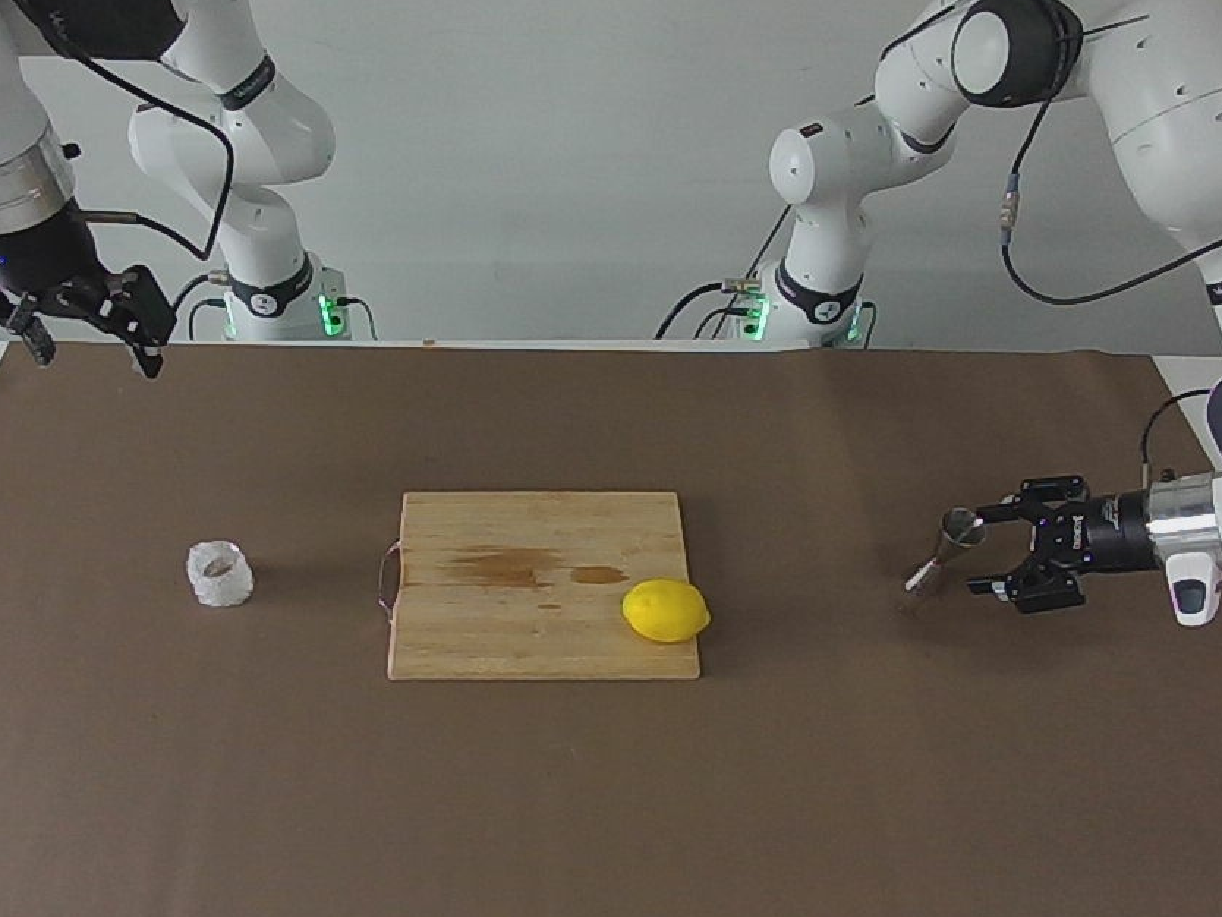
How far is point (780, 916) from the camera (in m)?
0.821
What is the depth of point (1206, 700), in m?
0.954
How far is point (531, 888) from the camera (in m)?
0.832
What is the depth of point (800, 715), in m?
0.937
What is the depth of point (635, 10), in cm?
149.1
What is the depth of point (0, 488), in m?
1.096
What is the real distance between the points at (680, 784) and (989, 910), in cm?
29.6
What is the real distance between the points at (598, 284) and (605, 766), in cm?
129.5
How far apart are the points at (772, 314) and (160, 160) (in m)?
0.876
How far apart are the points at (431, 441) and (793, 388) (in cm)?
49.0
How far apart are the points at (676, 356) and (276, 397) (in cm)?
54.6
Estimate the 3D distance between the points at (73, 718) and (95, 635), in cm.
9.5
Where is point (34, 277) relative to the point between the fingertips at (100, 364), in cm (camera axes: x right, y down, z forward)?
1.6, -3.7, -12.7
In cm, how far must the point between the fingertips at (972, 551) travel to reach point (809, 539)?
18.2
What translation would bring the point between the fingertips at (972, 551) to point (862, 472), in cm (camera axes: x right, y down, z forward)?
-4.8, -9.1, 17.9
